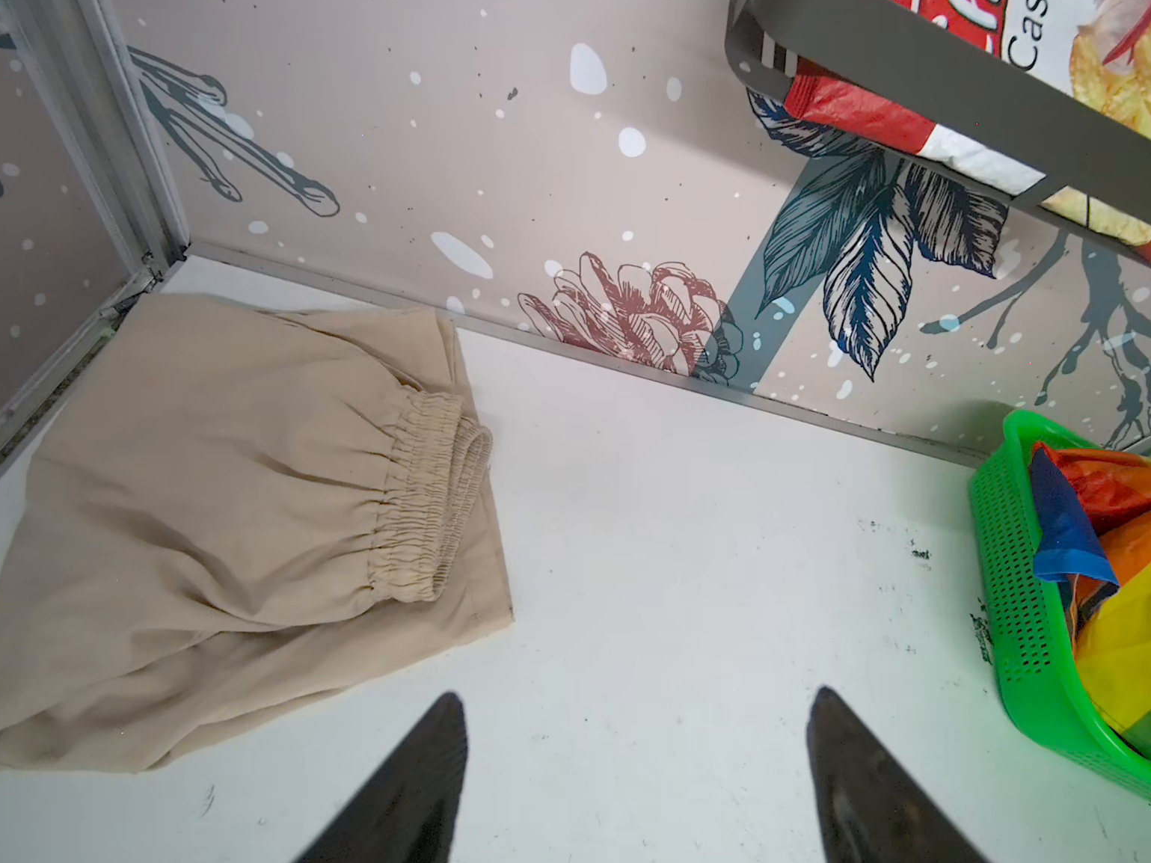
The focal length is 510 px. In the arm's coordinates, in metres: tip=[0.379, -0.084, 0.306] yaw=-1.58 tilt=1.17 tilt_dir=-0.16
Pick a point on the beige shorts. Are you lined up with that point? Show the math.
Beige shorts: at (231, 491)
Spot straight below the gripper: (467, 814)
Gap right in the image ≈ -0.180 m
Gap up in the image ≈ 0.151 m
Image right, in the arm's axes = (cos(yaw), sin(yaw)) = (cos(-1.58), sin(-1.58)) = (-0.009, -1.000)
Image up, in the arm's axes = (-sin(yaw), cos(yaw)) = (1.000, -0.009)
Move = gap right * image right + gap up * image up = -0.180 * (-0.009, -1.000) + 0.151 * (1.000, -0.009) = (0.153, 0.179) m
Target = tip + move = (0.379, -0.084) + (0.153, 0.179) = (0.532, 0.095) m
Distance to move = sqrt(0.153^2 + 0.179^2) = 0.235 m
Lined up (within 0.02 m)? 0.235 >= 0.02, so no
